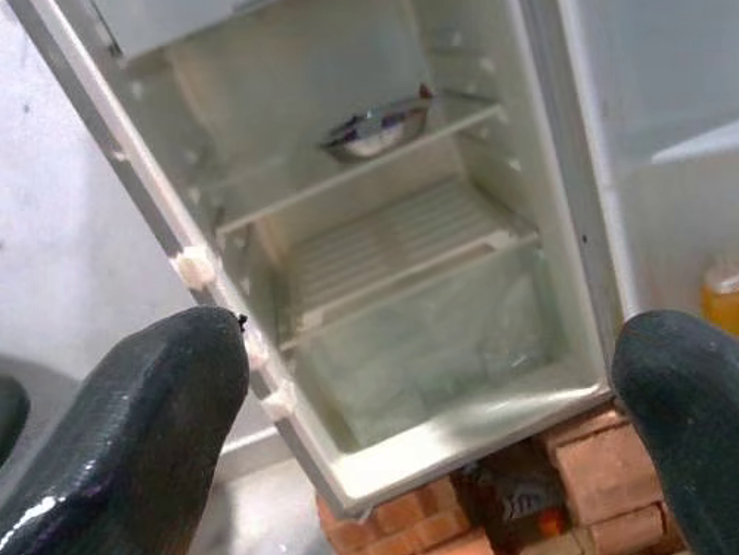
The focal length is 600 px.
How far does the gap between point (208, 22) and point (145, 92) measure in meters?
0.132

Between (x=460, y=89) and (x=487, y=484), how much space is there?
2.196 feet

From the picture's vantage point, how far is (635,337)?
9.3 cm

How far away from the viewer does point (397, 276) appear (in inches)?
31.30

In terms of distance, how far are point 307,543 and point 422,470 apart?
1.285 ft

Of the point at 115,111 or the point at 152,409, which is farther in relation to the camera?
the point at 115,111

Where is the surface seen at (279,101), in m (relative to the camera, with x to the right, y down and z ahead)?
(-0.136, -0.266, 0.923)

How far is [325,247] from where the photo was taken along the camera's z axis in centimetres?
96.1

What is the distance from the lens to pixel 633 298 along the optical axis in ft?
1.952

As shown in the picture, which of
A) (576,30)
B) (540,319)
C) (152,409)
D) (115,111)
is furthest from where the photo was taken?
(540,319)

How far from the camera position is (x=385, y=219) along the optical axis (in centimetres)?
95.9

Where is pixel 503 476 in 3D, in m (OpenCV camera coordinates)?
(0.240, 0.357, 1.041)

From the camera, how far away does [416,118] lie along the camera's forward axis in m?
0.707

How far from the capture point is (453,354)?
2.851ft

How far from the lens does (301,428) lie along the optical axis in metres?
0.764

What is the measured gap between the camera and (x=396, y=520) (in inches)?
34.80

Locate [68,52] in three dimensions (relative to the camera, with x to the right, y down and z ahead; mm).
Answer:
(-265, -198, 543)

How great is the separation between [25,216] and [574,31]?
0.941 metres

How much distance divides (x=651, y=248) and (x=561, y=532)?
0.549 meters

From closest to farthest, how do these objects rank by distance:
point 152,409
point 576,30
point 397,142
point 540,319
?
point 152,409
point 576,30
point 397,142
point 540,319

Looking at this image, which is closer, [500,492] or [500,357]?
[500,357]

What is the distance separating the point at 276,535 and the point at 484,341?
0.605 m

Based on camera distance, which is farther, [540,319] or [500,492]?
[500,492]
